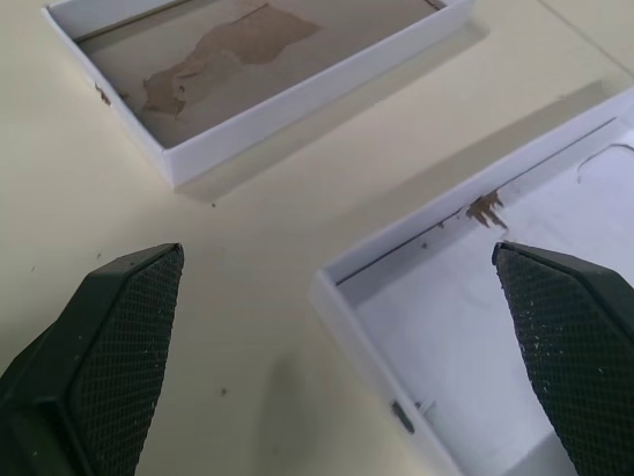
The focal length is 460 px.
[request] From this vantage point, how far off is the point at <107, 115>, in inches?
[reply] 7.3
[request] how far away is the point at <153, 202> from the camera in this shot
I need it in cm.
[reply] 17.3
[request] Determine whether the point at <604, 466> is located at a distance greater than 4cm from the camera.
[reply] Yes.
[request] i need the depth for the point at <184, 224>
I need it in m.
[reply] 0.171
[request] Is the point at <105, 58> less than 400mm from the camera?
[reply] Yes.
